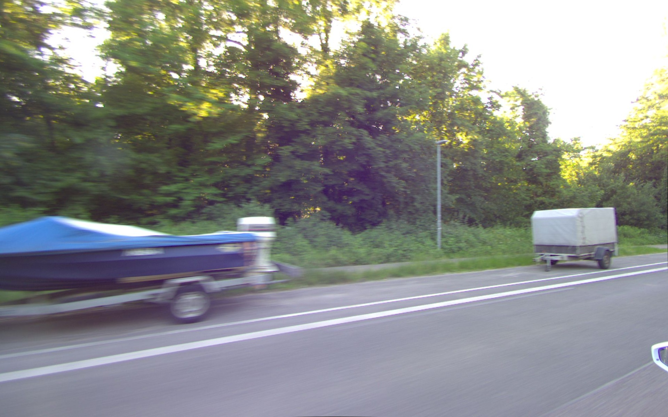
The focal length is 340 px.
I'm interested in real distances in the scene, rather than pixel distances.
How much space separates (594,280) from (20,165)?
59.5ft

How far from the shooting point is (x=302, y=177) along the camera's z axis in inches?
732

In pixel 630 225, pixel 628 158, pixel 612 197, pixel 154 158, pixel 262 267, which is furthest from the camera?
pixel 628 158

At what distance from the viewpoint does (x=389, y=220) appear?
18.2 metres

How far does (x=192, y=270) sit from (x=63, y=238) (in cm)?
180

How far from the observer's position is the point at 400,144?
662 inches

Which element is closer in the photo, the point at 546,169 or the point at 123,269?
the point at 123,269

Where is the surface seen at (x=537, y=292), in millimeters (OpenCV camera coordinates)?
(4177, 1631, 7122)

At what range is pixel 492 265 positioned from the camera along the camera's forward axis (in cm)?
1186

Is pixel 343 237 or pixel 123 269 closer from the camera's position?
pixel 123 269

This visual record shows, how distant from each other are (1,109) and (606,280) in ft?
63.3

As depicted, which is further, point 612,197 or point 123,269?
point 612,197

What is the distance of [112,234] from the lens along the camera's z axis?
4852 mm

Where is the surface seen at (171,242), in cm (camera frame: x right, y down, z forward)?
(-248, 45, 515)

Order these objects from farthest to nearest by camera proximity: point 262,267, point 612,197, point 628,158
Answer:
1. point 628,158
2. point 612,197
3. point 262,267

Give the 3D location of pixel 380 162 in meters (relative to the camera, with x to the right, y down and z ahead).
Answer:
(2.14, -2.23, 16.49)

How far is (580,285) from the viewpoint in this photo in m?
7.92

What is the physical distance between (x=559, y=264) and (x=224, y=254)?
11704mm

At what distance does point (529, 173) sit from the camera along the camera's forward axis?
26.4 metres

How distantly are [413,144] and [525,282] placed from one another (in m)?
9.48

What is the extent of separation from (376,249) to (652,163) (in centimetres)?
4143

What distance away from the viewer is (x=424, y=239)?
16.3m

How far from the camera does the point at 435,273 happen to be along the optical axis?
32.1 ft
